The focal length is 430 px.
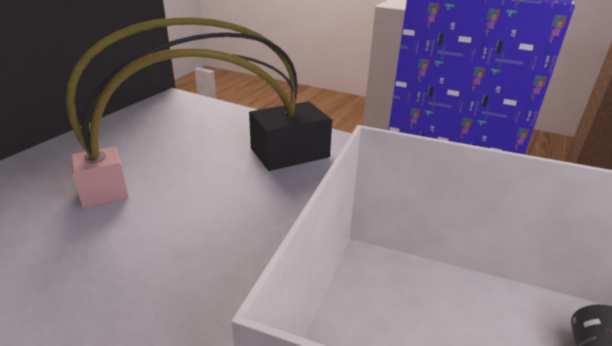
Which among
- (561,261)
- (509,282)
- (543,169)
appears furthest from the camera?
(509,282)

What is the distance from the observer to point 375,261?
0.544 metres

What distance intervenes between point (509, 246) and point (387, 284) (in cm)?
14.8

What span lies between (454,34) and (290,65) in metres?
0.274

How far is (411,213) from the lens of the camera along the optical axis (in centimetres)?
52.6

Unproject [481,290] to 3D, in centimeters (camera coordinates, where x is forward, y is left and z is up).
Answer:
(50.6, -20.8, -14.0)

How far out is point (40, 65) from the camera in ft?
2.473

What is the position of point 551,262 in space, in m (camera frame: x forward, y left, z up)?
(0.491, -0.282, -0.103)

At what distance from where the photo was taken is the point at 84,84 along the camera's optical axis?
83.8cm

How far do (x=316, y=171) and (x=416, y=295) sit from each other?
29.7cm

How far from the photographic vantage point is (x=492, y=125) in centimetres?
59.2

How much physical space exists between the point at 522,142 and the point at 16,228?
2.314 feet

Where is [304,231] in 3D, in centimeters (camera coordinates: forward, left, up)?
(35.6, 0.1, -4.9)

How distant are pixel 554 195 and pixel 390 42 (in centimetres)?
138.6

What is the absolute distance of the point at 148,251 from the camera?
0.554m

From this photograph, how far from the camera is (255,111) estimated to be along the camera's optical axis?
0.751 metres

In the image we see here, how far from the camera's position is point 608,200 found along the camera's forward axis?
434mm

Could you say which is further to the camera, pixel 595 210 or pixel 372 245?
pixel 372 245

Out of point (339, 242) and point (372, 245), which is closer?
point (339, 242)

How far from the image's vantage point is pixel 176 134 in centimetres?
83.8

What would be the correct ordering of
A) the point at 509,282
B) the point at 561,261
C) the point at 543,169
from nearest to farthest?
the point at 543,169
the point at 561,261
the point at 509,282

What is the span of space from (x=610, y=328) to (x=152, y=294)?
473 millimetres
